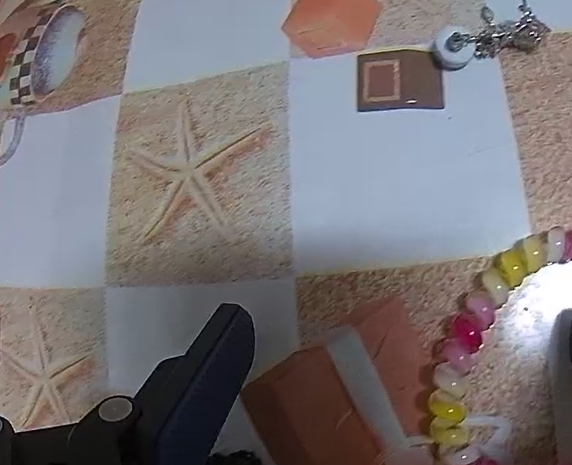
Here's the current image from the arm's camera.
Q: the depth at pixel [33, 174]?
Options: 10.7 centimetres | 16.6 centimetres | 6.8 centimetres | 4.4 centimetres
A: 16.6 centimetres
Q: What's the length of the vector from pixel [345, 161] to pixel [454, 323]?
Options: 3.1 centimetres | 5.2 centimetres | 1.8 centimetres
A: 5.2 centimetres
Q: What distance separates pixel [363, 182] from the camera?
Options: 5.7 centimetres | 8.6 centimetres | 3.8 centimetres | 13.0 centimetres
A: 13.0 centimetres
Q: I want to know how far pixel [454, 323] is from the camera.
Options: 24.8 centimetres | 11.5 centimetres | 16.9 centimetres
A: 11.5 centimetres
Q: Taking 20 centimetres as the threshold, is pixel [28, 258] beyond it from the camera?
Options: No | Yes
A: No
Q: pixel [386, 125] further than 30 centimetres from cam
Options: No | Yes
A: No
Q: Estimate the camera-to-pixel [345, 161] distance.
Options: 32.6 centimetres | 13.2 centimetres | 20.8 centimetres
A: 13.2 centimetres
